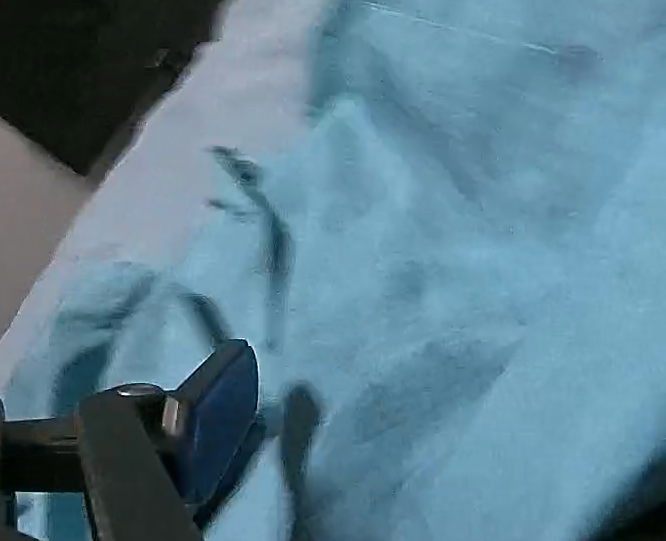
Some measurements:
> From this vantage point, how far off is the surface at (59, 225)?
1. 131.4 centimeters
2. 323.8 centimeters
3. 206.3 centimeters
3
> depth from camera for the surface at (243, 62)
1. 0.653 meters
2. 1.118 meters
1
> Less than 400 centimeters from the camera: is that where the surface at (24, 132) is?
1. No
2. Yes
2
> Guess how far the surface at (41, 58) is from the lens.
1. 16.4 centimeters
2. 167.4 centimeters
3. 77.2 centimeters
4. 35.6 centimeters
2
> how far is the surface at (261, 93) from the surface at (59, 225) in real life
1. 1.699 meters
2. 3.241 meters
1
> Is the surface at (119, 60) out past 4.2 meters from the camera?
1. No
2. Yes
1
